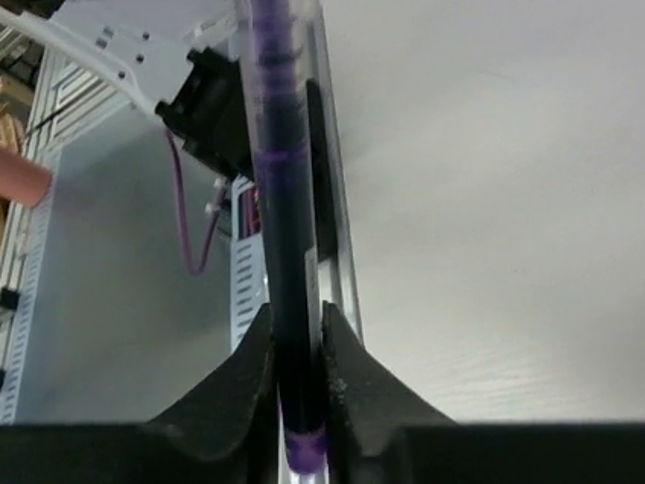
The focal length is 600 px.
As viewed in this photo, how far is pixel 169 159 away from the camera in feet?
2.303

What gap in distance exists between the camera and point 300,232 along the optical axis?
0.106 meters

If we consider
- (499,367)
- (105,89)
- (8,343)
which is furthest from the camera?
(105,89)

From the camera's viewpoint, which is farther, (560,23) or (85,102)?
(85,102)

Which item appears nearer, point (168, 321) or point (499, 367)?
point (499, 367)

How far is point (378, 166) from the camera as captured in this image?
0.510 metres

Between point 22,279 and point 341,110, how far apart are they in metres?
0.521

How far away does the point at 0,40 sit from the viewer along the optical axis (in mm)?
1209

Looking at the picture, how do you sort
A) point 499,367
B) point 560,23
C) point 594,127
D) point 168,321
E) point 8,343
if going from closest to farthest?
point 499,367, point 594,127, point 560,23, point 168,321, point 8,343

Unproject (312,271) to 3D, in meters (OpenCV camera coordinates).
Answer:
(-0.002, 0.005, 0.111)

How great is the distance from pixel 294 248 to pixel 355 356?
0.075 ft

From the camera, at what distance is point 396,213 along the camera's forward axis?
479 millimetres

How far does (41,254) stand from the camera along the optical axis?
0.795 meters

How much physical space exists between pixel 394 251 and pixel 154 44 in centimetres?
23.9

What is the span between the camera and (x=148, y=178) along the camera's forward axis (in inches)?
28.04

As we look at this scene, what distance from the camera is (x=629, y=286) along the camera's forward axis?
1.170 ft

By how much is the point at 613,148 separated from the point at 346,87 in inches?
10.24

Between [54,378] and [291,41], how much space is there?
2.228ft

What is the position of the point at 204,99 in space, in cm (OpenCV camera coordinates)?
(-8.8, -10.6, 44.1)

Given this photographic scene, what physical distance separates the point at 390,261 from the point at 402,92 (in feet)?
0.527

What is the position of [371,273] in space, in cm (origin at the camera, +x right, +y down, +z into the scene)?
(3.9, 2.4, 47.1)

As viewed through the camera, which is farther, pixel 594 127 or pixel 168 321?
pixel 168 321

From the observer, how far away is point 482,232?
0.428 meters
